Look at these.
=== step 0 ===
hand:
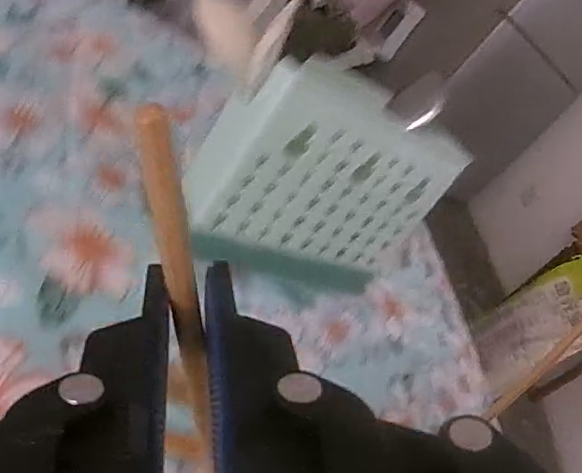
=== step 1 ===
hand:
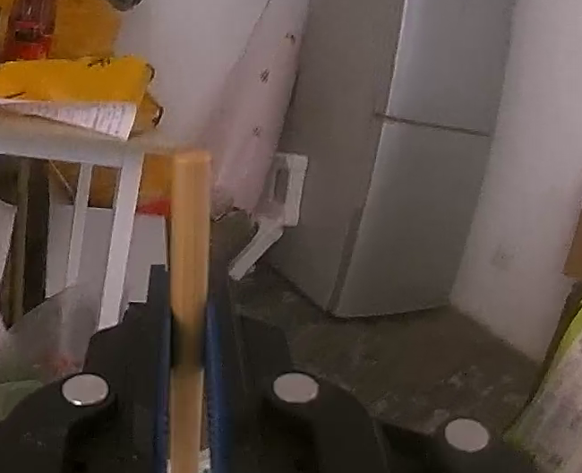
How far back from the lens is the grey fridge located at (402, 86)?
68.3 inches
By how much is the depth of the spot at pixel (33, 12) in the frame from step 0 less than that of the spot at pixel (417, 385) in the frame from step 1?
50.3 inches
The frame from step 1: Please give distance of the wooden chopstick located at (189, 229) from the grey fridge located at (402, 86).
68.1 inches
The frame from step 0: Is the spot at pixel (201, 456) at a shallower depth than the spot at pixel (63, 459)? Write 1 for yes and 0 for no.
0
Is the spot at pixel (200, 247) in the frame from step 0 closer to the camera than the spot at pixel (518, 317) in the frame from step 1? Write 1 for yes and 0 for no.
1
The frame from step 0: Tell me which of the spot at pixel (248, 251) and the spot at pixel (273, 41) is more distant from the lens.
the spot at pixel (248, 251)
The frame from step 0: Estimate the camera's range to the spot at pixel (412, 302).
20.3 inches
